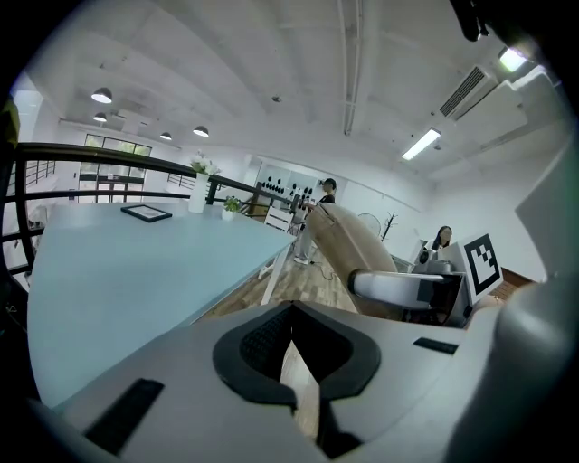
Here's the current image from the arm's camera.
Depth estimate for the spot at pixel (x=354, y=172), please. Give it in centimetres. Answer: 332.4 cm from the camera.
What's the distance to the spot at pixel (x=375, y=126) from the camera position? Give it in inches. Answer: 93.9 in from the camera.
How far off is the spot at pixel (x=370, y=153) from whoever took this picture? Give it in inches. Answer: The depth is 121.6 in.
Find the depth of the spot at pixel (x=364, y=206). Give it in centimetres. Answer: I'd estimate 342.5 cm.
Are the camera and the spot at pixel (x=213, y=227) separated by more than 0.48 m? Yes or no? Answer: Yes.
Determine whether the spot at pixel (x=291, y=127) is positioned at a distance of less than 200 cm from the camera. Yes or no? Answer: No.
